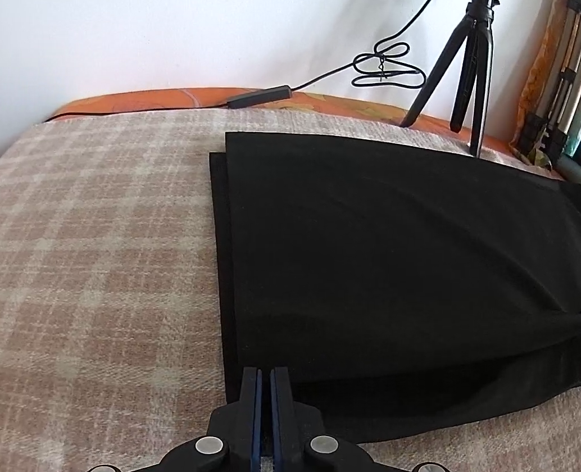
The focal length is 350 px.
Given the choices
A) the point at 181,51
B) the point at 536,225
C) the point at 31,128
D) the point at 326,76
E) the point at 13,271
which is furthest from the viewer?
the point at 326,76

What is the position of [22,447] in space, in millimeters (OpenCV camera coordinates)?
(-111, 83, 90)

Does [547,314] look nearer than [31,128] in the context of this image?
Yes

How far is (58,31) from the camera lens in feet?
1.032

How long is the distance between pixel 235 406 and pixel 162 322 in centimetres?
7.2

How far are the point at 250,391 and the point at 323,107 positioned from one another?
360 millimetres

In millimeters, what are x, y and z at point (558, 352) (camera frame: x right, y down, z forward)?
(160, 60, 150)

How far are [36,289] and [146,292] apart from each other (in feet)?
0.224

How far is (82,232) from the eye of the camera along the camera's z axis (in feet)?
0.608

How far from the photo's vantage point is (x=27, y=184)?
0.222 meters

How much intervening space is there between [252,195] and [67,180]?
149 millimetres

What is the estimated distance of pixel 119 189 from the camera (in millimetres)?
220

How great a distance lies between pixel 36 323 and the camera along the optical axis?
0.443 feet

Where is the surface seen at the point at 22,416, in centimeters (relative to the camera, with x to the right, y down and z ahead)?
(-11.5, 7.3, 10.0)

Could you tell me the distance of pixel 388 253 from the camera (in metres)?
0.187

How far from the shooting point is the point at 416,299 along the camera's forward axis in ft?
0.542

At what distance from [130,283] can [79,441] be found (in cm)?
8.4

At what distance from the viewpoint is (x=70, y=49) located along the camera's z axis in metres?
0.337

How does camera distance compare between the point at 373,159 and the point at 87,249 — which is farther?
the point at 373,159

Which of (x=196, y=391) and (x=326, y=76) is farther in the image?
(x=326, y=76)

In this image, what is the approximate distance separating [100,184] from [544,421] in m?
0.320

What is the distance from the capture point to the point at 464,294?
0.173 m

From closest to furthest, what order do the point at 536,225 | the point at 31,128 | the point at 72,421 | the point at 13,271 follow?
the point at 72,421, the point at 13,271, the point at 536,225, the point at 31,128
